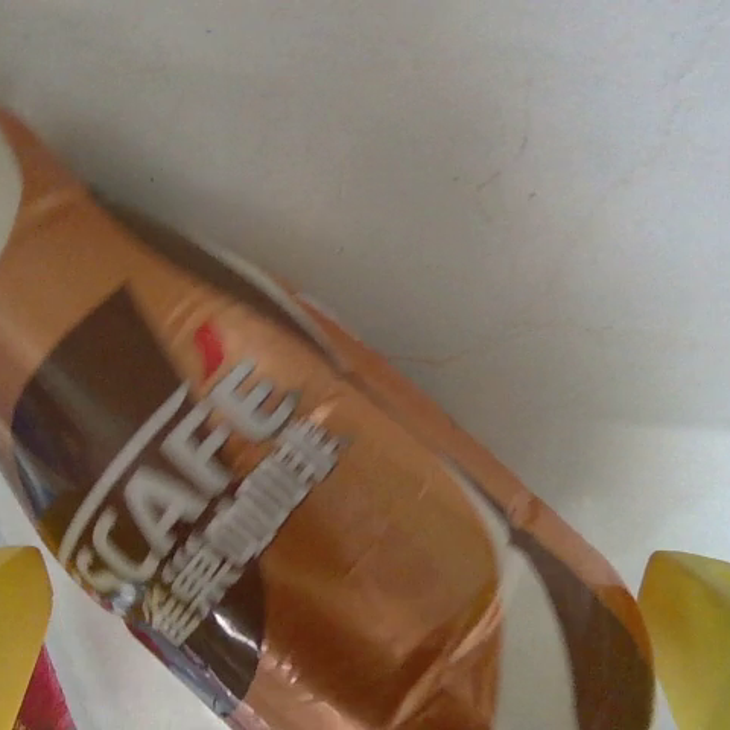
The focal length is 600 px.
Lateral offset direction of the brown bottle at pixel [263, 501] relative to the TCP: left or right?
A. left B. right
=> A. left
